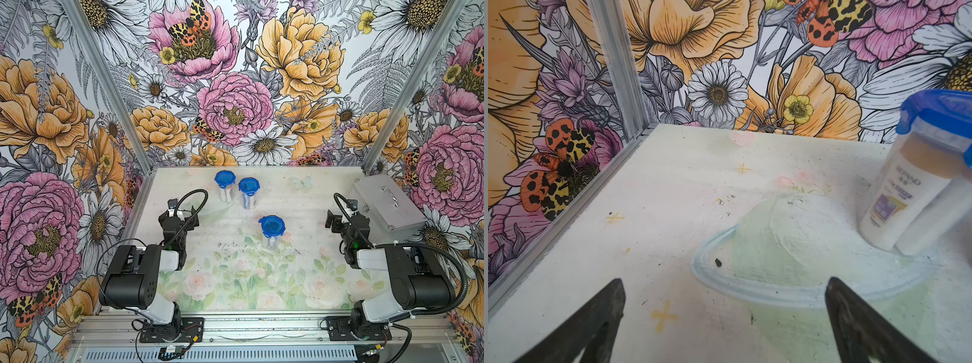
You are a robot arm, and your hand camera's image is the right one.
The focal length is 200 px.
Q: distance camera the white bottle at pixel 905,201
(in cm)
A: About 18.5 cm.
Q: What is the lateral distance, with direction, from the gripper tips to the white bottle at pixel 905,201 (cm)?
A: 16.3 cm right.
